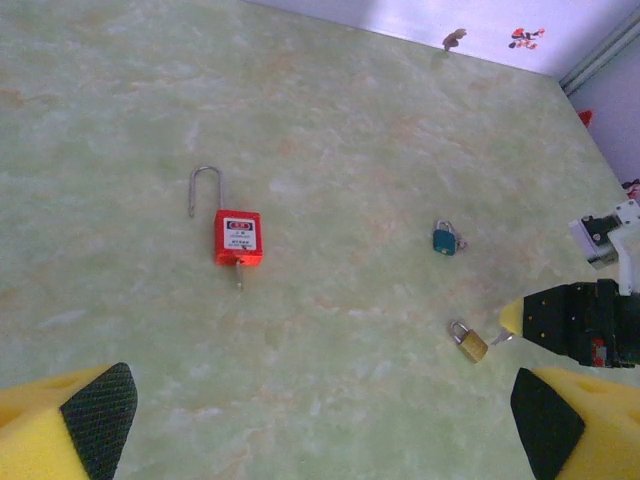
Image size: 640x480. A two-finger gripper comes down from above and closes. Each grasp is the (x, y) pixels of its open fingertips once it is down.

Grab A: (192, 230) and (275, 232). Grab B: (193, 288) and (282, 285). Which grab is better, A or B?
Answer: A

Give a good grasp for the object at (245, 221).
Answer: [[200, 241], [269, 244]]

